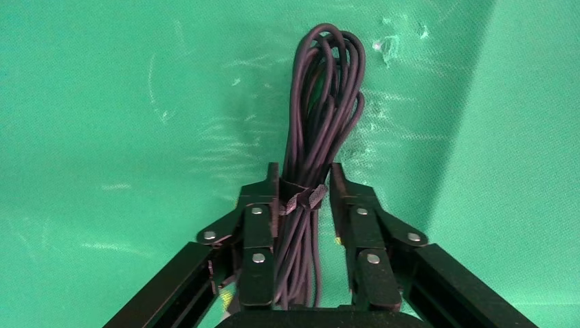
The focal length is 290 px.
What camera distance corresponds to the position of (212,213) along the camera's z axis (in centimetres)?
20.2

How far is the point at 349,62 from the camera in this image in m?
0.15

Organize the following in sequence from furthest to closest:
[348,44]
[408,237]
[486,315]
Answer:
[348,44]
[408,237]
[486,315]

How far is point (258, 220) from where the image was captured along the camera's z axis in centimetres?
11.1

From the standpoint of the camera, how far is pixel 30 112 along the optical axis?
0.19 meters

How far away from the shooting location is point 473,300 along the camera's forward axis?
81 mm

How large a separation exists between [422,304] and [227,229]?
0.235ft

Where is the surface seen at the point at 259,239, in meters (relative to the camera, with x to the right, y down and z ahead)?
(-0.010, 0.026, 0.100)

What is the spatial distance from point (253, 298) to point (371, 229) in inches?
1.95

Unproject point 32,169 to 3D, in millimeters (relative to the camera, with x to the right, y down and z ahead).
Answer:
(-174, 3, 200)

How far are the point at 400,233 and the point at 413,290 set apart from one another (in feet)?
0.06

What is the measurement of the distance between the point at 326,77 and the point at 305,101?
1.7cm

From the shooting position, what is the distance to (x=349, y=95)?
151mm

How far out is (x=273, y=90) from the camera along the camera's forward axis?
0.585 feet

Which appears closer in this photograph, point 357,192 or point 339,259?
point 357,192

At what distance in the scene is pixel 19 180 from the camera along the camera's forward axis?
0.665 feet

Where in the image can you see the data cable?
(321, 116)
